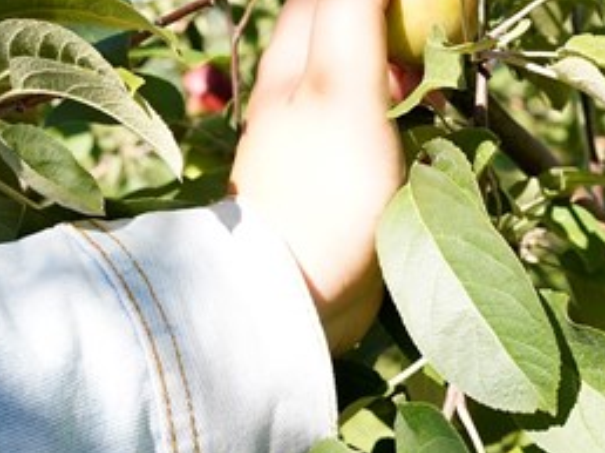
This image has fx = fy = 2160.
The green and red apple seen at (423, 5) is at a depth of 29.7 in.
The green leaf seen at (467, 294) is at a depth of 26.0 in.
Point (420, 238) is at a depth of 26.6 in.
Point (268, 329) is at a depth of 28.1 in.
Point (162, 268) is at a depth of 28.2 in.
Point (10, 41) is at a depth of 27.9 in.
